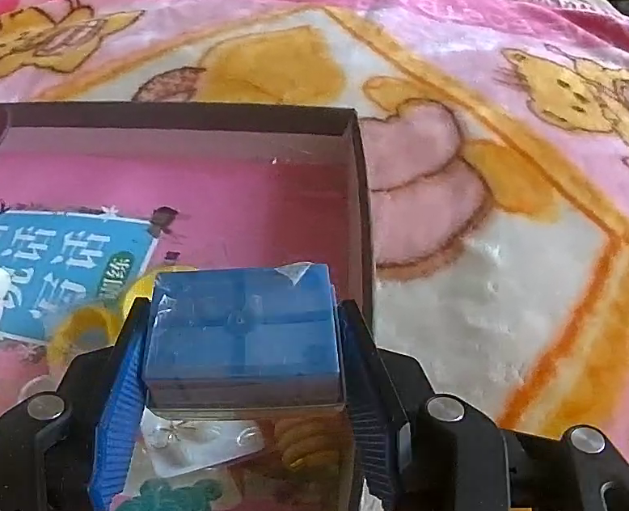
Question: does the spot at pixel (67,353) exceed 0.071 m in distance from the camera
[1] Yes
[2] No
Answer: [1]

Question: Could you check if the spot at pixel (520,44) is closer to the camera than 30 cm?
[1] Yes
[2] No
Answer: [2]

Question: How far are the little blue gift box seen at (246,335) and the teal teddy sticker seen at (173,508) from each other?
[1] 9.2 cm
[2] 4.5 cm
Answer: [1]

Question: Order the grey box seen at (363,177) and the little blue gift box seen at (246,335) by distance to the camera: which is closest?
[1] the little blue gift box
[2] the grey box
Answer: [1]

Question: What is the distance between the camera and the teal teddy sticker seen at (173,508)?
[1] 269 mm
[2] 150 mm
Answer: [2]

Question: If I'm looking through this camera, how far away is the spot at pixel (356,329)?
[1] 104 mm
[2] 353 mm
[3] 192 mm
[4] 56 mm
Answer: [1]

